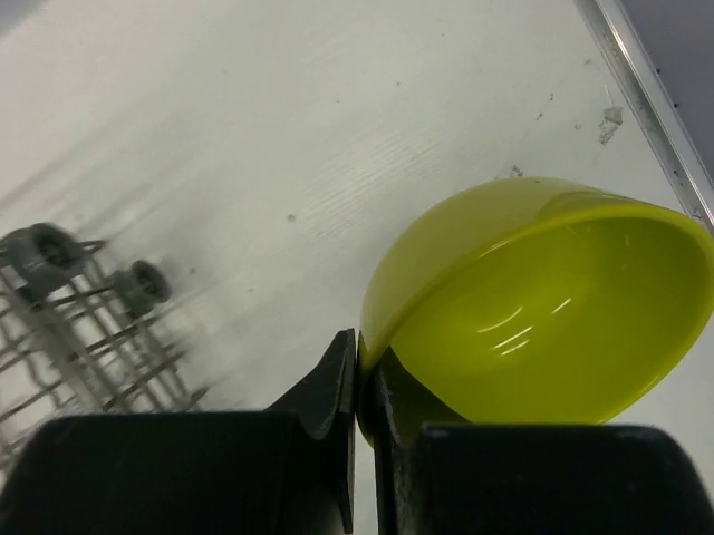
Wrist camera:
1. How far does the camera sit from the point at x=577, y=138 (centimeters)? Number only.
26.3
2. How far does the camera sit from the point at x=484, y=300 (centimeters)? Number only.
17.5
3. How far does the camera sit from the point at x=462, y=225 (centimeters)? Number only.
11.9
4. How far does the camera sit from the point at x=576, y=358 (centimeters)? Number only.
17.3
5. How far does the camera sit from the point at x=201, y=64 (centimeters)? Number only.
26.7
